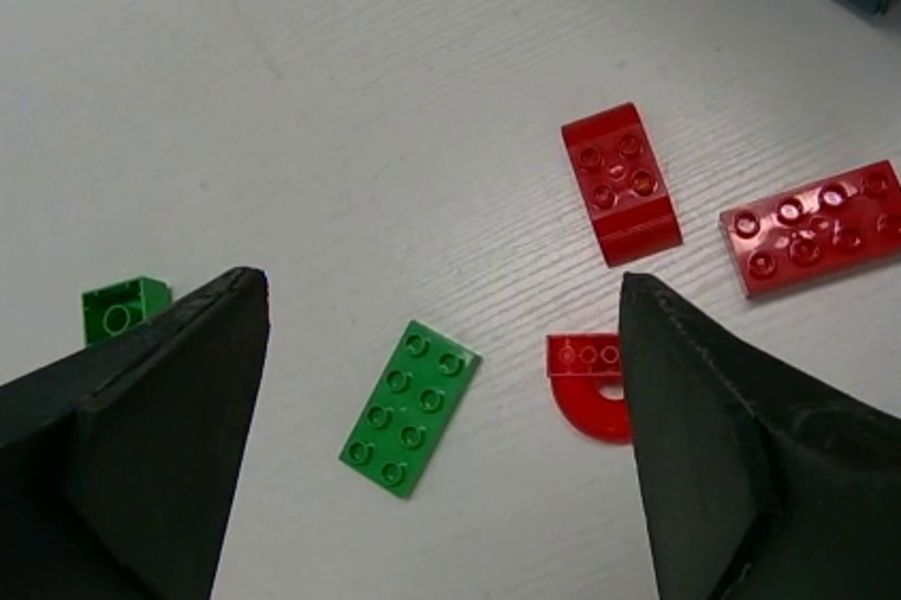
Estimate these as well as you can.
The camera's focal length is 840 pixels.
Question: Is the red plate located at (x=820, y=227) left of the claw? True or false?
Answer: False.

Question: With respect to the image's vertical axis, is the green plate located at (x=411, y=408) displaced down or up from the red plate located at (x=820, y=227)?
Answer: Down.

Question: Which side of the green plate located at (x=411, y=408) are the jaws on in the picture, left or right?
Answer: Right.

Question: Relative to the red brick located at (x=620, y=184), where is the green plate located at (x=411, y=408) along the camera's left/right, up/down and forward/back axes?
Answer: 8.2 centimetres left, 9.0 centimetres down and 0.7 centimetres forward.

